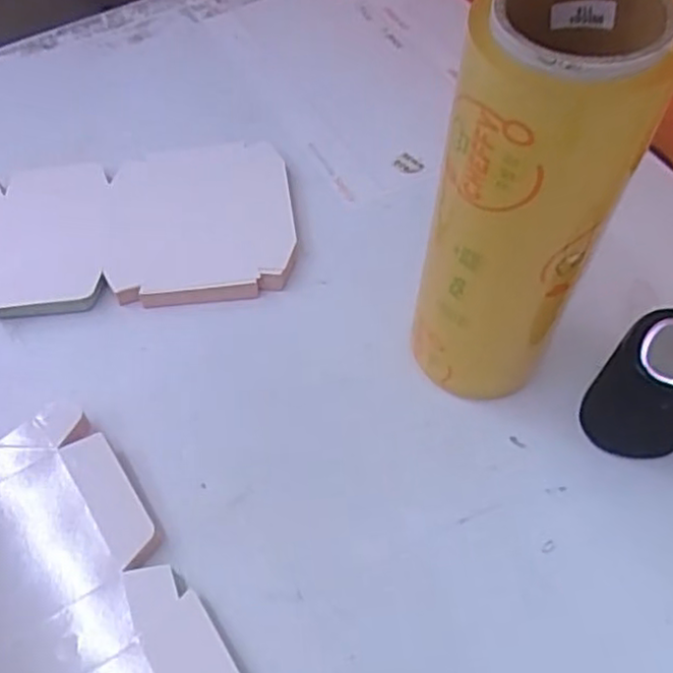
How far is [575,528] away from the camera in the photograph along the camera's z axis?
1.774 ft

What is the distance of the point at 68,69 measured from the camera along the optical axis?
85.5 centimetres

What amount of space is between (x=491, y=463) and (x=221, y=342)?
0.251 m

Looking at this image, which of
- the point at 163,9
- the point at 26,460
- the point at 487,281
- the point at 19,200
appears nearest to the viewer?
the point at 487,281

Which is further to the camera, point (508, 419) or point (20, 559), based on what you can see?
point (508, 419)

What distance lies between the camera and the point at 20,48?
0.865 m

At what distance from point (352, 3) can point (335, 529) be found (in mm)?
722

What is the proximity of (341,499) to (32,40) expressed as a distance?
2.352 feet

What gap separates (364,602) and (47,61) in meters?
0.754

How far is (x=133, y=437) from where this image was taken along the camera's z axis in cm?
58.6

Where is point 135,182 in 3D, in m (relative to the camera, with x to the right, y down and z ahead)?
(-0.211, -0.162, 0.714)

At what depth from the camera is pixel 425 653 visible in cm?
49.3

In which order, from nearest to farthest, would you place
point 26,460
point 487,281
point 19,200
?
1. point 487,281
2. point 26,460
3. point 19,200

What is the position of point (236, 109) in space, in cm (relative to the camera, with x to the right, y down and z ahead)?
(-11.2, -25.4, 76.6)

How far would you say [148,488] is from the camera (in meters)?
0.555

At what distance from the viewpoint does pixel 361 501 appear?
55.9 cm

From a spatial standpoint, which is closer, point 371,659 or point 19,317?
point 371,659

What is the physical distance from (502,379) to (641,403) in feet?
0.332

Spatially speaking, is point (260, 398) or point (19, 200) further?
point (19, 200)

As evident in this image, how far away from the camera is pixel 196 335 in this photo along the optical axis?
2.052 feet

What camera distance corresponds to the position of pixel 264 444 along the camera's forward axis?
58.2cm

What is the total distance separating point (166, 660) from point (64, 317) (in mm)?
317

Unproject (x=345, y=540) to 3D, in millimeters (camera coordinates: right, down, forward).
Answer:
(6, 154, 538)
